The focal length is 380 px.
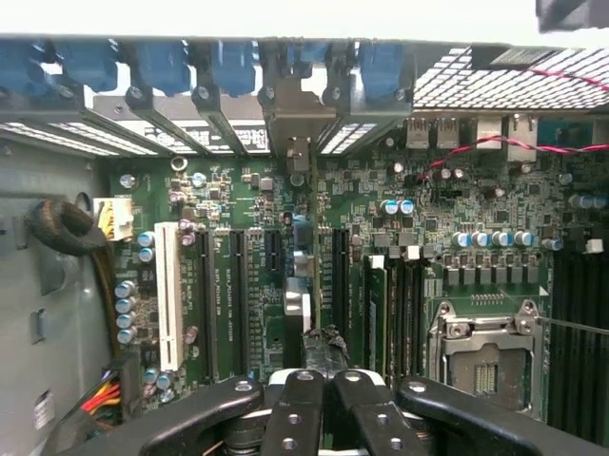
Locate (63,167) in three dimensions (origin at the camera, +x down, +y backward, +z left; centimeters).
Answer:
(-3.2, -18.5, 12.0)

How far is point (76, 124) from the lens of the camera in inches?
5.17

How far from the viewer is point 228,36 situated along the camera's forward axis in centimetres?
7.4

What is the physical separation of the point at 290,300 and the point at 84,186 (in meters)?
0.133

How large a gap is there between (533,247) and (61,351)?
276 mm

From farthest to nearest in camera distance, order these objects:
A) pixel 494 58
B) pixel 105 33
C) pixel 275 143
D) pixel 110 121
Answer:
pixel 275 143, pixel 110 121, pixel 494 58, pixel 105 33

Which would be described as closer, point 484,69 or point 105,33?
point 105,33

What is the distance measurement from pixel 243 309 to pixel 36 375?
0.343 ft

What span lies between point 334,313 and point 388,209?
0.071 meters

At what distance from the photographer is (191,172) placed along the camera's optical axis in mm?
222

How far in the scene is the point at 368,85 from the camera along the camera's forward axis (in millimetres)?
110

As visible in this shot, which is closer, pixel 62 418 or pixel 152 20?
pixel 152 20

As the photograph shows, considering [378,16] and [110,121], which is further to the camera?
[110,121]

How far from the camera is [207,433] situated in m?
0.089

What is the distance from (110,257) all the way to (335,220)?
0.134 m

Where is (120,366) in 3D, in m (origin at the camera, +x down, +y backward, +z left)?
(0.075, -0.208, 0.103)

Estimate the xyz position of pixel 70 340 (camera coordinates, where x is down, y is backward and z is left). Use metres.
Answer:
(0.056, -0.190, 0.119)

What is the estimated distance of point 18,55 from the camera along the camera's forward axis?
0.099 metres

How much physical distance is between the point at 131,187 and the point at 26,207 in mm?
66

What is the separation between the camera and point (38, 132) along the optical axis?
14.2cm

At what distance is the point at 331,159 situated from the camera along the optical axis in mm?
227

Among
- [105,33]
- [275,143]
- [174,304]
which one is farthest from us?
[174,304]

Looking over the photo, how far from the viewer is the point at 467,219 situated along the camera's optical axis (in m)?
0.234
